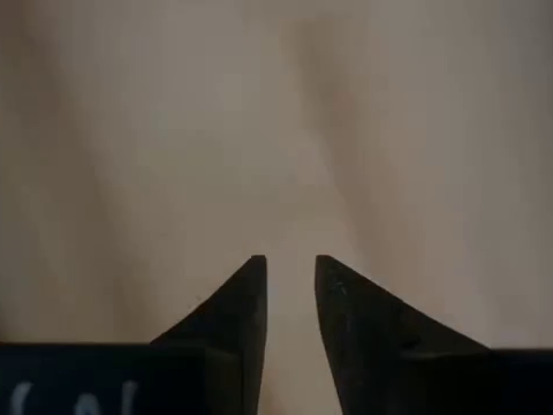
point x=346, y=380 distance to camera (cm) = 8.1
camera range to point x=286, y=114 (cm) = 17.8
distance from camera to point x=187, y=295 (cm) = 18.5
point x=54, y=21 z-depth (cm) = 16.0
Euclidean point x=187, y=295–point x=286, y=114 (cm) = 10.1
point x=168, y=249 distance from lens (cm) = 18.0
